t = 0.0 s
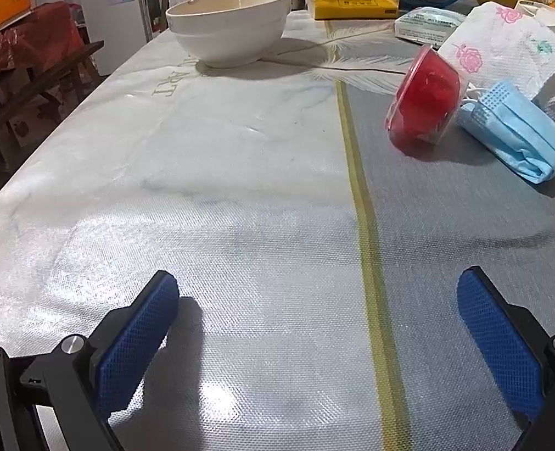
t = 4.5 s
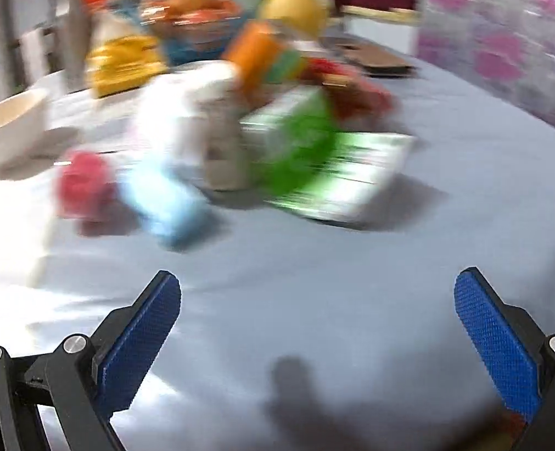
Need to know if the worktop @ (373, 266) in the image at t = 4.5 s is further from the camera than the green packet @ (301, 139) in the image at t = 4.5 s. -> No.
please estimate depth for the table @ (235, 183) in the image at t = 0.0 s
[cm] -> Around 15.8 centimetres.
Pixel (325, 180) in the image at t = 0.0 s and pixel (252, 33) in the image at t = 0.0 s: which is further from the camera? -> pixel (252, 33) in the image at t = 0.0 s
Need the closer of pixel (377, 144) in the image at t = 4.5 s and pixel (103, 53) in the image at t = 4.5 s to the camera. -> Closer: pixel (377, 144) in the image at t = 4.5 s
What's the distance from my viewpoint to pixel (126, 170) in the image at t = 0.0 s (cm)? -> 17.4 centimetres or so.
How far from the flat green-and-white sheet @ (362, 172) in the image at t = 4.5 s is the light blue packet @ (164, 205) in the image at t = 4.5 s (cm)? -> My estimate is 12.3 centimetres.
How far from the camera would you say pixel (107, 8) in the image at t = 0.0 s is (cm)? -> I'd say 183.8 centimetres.
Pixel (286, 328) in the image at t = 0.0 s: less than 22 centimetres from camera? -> Yes.
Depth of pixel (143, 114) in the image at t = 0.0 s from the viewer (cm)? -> Looks like 22.0 centimetres.
